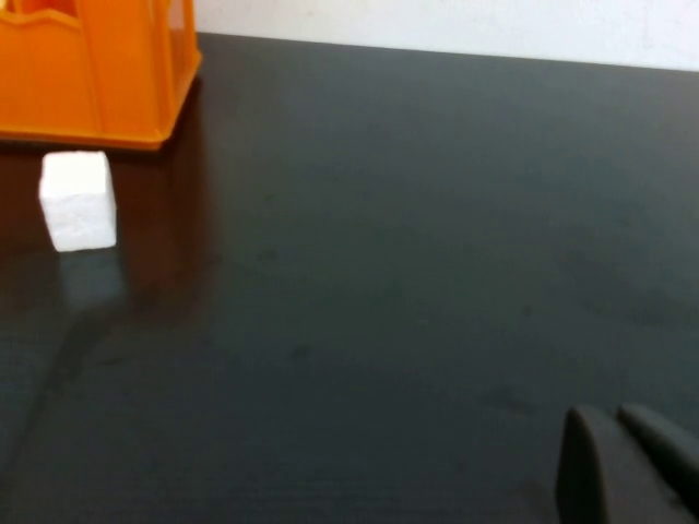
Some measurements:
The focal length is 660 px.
how far is the spot at pixel (685, 182) from the white cube at (78, 201) in real life
1. 102.6 cm
2. 61.1 cm
3. 36.3 cm
4. 172.5 cm
3
How far is the white cube at (78, 201) from where the picture was taken?
1. 19.4 cm
2. 30.4 cm
2
Figure out whether the spot at pixel (200, 299) or the spot at pixel (685, 182) is nearer the camera.
1. the spot at pixel (685, 182)
2. the spot at pixel (200, 299)
2
Which one's further back, the spot at pixel (311, 138) or the spot at pixel (39, 310)?
1. the spot at pixel (39, 310)
2. the spot at pixel (311, 138)
2
